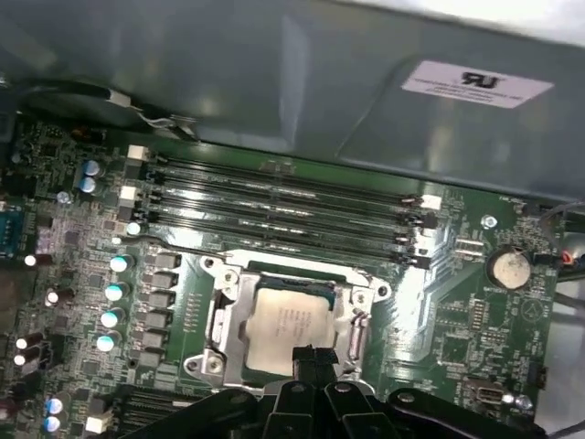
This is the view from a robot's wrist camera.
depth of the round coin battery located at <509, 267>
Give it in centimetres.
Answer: Around 19.3 centimetres.
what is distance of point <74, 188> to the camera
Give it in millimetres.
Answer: Around 194 millimetres.
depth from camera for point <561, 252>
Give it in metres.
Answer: Around 0.180 metres.
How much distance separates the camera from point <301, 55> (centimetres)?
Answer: Around 8.9 centimetres.
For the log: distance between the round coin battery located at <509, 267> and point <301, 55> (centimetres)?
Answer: Around 16.8 centimetres.
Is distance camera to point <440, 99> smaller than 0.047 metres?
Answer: No.
